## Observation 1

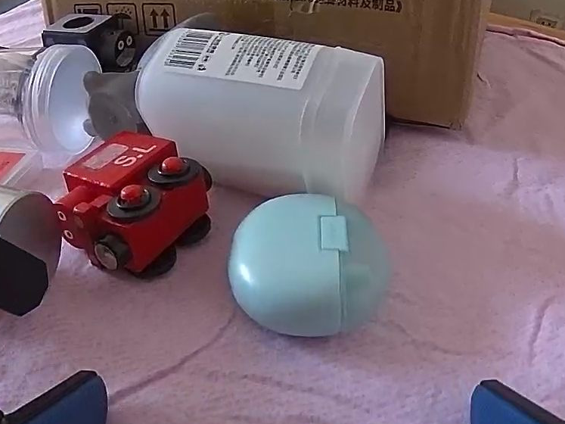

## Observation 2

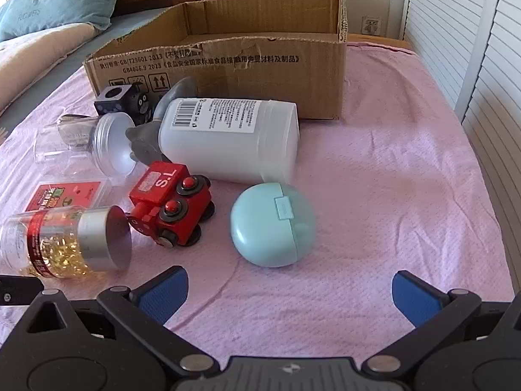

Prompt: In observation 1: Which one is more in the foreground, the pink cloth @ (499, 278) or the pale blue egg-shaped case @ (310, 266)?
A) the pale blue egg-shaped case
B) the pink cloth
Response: A)

